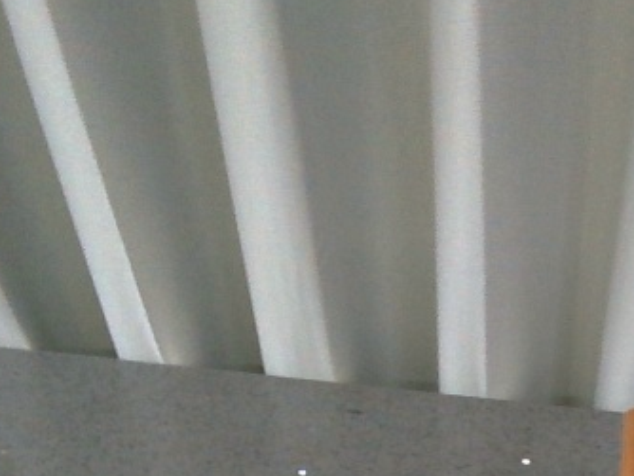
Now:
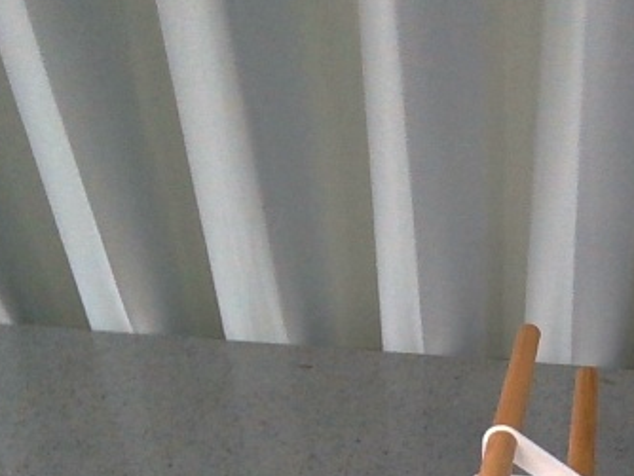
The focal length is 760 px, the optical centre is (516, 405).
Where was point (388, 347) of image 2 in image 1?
[446, 390]
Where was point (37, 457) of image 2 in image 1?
out of view
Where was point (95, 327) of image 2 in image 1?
[123, 356]
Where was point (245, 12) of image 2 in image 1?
[299, 13]
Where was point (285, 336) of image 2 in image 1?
[331, 373]
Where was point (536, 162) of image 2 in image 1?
[628, 192]
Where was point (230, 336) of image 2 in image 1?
[270, 371]
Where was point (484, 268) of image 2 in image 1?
[558, 305]
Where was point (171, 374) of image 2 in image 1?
[206, 417]
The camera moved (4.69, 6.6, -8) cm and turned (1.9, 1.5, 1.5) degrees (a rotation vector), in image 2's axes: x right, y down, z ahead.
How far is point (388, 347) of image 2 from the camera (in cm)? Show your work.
In image 1: (446, 390)
Lens distortion: small
Without the rotation = (446, 390) rotated by (-1.9, -1.5, -1.5) degrees = (426, 417)
Parallax in y = 417 - 347 = 70 px
Pixels from centre = 417 - 405 = 12 px
Depth = (focal length * move down - pixels from centre * move ahead) / parallax = (760 * 6.6 - 12 * (-8)) / 70 = (5016 - (-96)) / 70 = 5112 / 70 = 73.0 cm
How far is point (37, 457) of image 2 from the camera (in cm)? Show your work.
In image 1: out of view, so can't triangulate
Depth by eye ~ 57.9 cm
